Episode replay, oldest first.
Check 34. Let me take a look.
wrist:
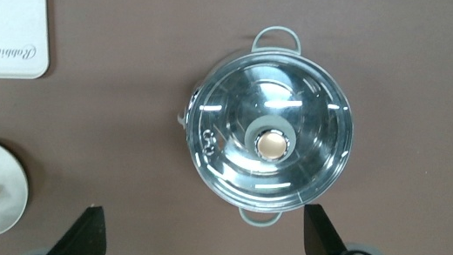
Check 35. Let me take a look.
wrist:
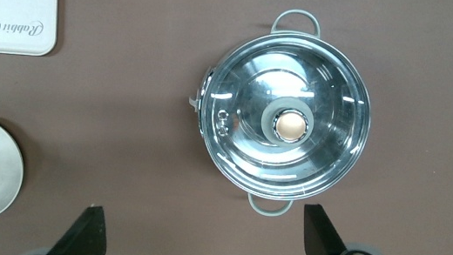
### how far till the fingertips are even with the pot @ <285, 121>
262 mm.

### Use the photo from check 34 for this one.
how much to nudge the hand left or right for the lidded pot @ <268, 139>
Right by 68 mm.

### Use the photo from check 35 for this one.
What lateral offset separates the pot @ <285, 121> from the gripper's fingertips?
Right by 87 mm.

